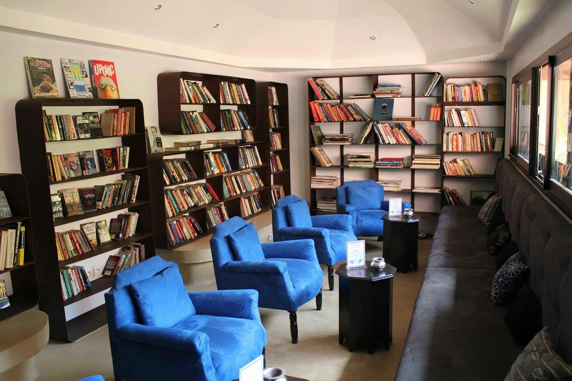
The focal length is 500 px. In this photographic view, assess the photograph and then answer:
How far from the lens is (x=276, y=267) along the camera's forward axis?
3.63m

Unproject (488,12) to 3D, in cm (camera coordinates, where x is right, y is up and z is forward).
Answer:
(180, 159, 446)

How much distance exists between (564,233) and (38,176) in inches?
131

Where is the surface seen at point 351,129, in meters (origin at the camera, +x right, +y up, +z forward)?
(0.97, 0.90, 7.37)

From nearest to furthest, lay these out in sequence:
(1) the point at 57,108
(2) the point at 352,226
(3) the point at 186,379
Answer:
1. (3) the point at 186,379
2. (1) the point at 57,108
3. (2) the point at 352,226

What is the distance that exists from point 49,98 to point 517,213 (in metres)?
3.51

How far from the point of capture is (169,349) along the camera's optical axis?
8.68ft

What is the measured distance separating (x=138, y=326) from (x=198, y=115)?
10.0ft

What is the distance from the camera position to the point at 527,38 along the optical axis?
4.60 meters

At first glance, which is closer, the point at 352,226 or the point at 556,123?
the point at 556,123

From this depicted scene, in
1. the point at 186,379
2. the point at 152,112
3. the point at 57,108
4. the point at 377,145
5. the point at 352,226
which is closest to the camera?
the point at 186,379

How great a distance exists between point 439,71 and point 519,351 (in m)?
4.95

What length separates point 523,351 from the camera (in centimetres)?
205

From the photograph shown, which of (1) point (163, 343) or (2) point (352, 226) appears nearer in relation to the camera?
(1) point (163, 343)

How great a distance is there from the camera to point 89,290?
3.99m

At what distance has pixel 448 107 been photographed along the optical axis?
673 cm

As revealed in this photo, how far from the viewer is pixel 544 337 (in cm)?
204

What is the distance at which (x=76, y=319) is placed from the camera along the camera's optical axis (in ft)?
13.4

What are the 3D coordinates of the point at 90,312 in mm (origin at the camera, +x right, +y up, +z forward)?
(-1644, -1028, 4203)

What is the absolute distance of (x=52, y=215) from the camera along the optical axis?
3547 mm

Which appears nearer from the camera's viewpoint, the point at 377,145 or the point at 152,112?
the point at 152,112

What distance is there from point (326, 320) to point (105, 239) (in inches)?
78.0

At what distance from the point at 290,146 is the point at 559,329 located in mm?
5840
